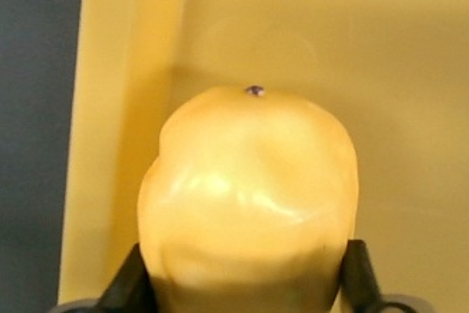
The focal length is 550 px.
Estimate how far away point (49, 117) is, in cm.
18.9
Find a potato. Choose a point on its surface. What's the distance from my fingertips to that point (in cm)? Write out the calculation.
Where the fingertips would meet: at (250, 293), depth: about 16.4 cm
Potato: at (248, 207), depth: about 12.6 cm
Forward = object depth - fingertip depth = 12.6 - 16.4 = -3.8 cm
Right of the fingertips: about 0.2 cm
Down from the fingertips: about -3.4 cm
Straight-line distance = sqrt(forward^2 + right^2 + down^2) = sqrt((-3.8)^2 + 0.2^2 + (-3.4)^2) = 5.1 cm
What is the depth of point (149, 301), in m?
0.150
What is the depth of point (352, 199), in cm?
14.2
